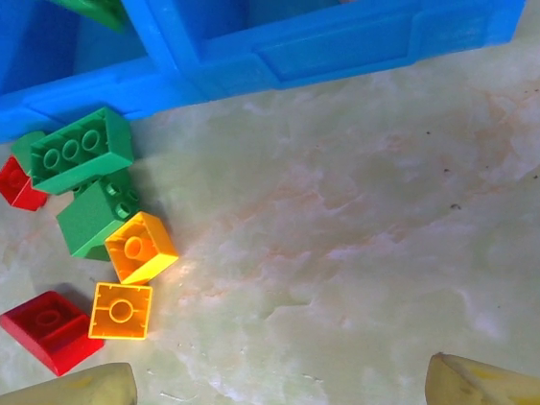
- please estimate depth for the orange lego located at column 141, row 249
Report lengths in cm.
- around 22 cm
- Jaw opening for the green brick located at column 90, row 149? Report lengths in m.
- around 0.04 m
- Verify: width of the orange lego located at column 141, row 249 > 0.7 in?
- yes
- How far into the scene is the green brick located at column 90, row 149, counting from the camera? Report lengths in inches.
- around 9 in
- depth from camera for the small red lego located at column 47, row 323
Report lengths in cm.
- around 24 cm
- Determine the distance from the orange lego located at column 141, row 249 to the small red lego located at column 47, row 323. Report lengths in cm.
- around 8 cm
